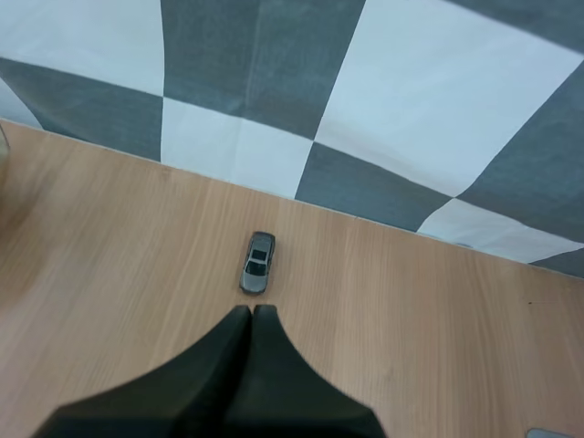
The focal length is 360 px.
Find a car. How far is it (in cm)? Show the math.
Pixel: (262, 242)
Opposite edges: (251, 294), (263, 232)
Size in pixels = √((263 − 251)² + (294 − 232)²) = 63 px
Real size ≈ 6.4 cm
Distance from the camera = focal length × real size / size in pixels = 360 × 6.4 / 63 = 36.6 cm
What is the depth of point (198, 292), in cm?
34.1
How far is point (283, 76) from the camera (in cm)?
31.3
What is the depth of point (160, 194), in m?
0.380
